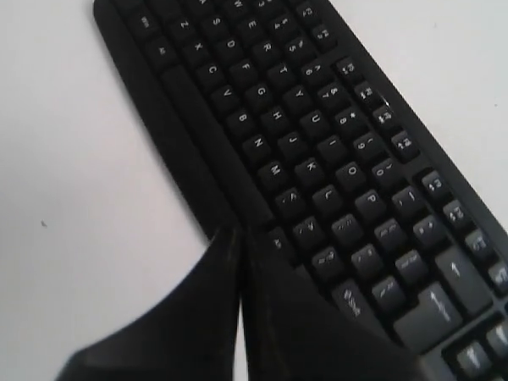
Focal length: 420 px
How far must the fingertips go to be at the spacebar at x=226, y=166? Tell me briefly.

Distance from the fingertips to the spacebar at x=226, y=166: 12.8 cm.

how far is the keyboard at x=283, y=132 in front of gripper along the direction its pointing
Use a full sentence.

The remaining forward travel before the fingers are even with the keyboard at x=283, y=132 is 13.9 cm.

lateral offset of the keyboard at x=283, y=132 from the gripper fingers? Use a full sentence.

Measured sideways from the fingers, the position of the keyboard at x=283, y=132 is 2.8 cm right.

What is the vertical displacement of the keyboard at x=283, y=132 from the gripper axis in the tool frame? Use a full sentence.

In the gripper frame, the vertical correction needed to align with the keyboard at x=283, y=132 is 0.3 cm up.

